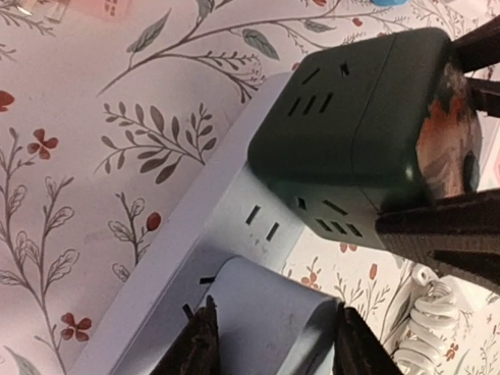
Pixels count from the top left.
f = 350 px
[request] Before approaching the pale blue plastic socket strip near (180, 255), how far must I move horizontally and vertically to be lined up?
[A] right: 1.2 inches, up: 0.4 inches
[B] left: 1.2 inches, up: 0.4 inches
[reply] B
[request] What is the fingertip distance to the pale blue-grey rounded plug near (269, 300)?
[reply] 0.3 inches
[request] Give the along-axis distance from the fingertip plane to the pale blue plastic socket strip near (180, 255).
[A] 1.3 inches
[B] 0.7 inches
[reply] B
